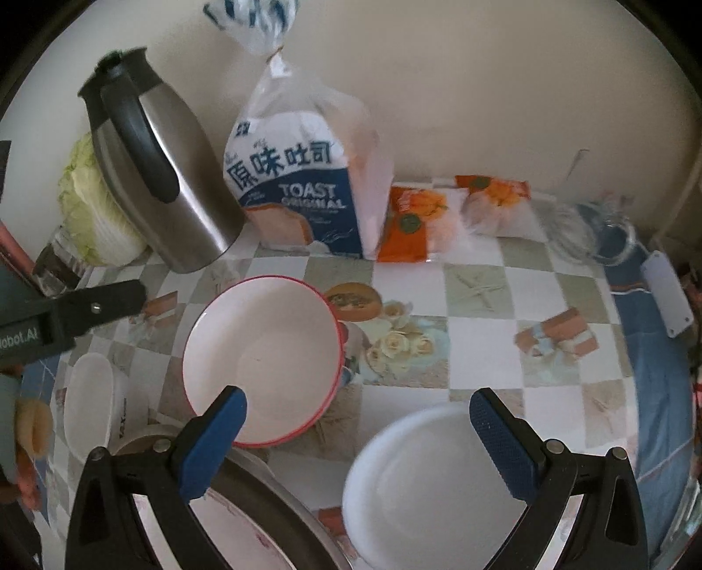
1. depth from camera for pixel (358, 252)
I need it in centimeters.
25 cm.
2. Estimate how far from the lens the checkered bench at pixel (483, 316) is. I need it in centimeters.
Close to 22 cm.
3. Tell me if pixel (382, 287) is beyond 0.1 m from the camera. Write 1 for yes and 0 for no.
1
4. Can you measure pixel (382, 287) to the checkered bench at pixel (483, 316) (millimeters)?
roughly 94 mm
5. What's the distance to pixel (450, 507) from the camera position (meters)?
0.14 m, roughly.
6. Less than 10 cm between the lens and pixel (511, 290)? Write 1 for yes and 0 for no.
0
